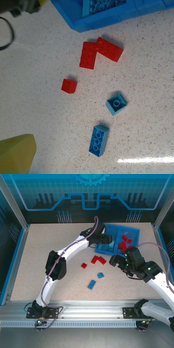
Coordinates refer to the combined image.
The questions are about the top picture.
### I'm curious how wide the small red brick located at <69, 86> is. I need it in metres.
0.036 m

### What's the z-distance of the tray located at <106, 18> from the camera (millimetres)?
281 mm

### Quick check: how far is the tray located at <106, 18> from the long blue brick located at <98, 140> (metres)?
0.265 m

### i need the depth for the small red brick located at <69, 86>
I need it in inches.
14.4 in

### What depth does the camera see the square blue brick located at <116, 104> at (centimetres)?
31.0 cm

